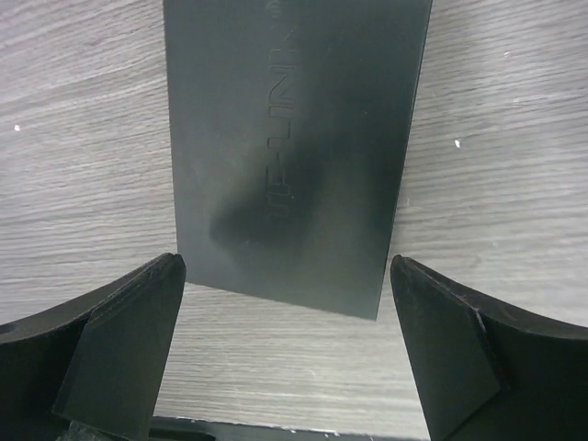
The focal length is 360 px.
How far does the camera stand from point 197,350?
0.232 meters

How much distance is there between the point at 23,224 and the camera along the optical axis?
0.233 meters

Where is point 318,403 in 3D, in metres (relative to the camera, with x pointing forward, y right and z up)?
(0.222, 0.014, -0.112)

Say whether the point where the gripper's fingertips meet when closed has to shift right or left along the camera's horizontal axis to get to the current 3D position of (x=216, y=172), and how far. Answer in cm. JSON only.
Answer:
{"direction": "left", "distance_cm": 3.0}

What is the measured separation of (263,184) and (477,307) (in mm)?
94

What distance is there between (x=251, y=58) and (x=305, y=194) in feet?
0.185

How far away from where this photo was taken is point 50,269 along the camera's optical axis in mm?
241

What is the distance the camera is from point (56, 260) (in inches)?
9.32

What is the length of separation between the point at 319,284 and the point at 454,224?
0.221 ft

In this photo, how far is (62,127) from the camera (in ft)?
0.652

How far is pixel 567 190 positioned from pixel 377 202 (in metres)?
0.079

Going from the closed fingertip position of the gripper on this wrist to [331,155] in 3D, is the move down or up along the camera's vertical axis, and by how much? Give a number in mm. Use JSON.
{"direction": "up", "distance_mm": 44}

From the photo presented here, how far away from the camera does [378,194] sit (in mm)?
145

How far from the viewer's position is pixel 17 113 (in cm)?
20.3

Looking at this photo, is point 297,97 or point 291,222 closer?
point 297,97

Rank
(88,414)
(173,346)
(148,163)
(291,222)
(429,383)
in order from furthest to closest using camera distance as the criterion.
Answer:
1. (173,346)
2. (148,163)
3. (291,222)
4. (429,383)
5. (88,414)

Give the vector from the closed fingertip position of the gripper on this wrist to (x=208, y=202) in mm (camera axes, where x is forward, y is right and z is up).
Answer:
(13, -36, 27)

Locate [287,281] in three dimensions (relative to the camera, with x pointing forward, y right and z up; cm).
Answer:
(17.0, -0.4, -2.8)

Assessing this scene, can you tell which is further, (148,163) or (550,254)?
(148,163)

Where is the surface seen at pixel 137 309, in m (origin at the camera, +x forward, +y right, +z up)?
(0.107, -0.047, -0.026)

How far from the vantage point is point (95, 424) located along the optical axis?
8.4 cm

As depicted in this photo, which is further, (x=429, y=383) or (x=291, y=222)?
(x=291, y=222)

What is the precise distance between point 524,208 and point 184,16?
0.159 meters

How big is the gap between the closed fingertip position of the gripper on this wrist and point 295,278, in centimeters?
2.1

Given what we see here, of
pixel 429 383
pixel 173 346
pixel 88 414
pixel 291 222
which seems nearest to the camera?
pixel 88 414

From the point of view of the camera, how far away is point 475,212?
0.160m

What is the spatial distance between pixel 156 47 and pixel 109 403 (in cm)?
15.3
